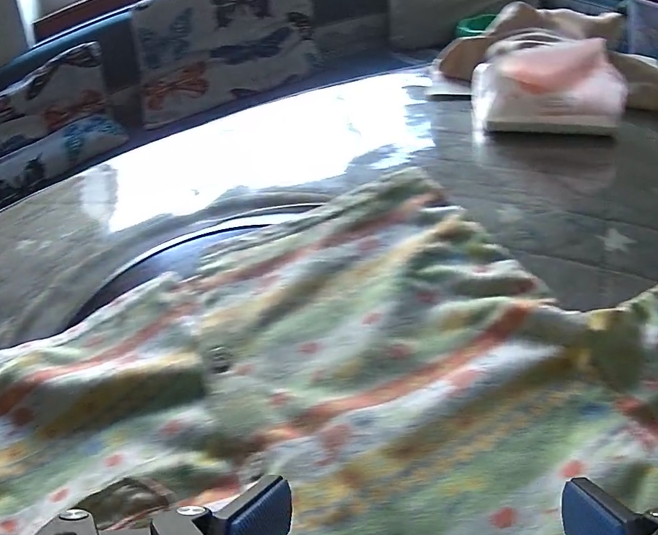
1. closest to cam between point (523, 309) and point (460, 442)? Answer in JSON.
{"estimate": "point (460, 442)"}
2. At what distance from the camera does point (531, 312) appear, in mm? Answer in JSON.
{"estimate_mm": 245}
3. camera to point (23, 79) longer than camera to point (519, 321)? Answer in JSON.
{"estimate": true}
